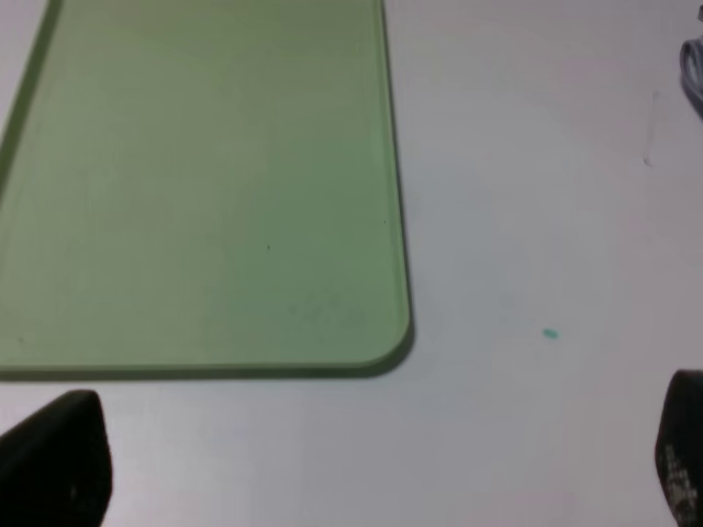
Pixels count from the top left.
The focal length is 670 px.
What's the depth to the surface at (465,399)?

About 37.6 cm

Does this frame include the flat light green plastic tray? Return a boolean.

True

